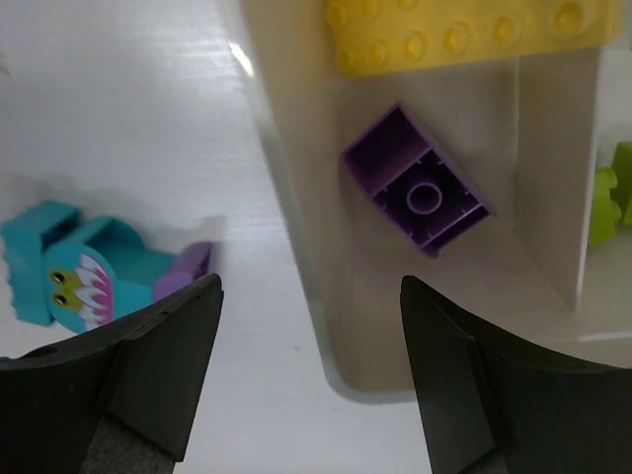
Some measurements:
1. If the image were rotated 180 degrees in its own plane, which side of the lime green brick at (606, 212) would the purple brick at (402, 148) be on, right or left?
right
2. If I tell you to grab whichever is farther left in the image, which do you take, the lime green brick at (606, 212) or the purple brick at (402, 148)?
the purple brick
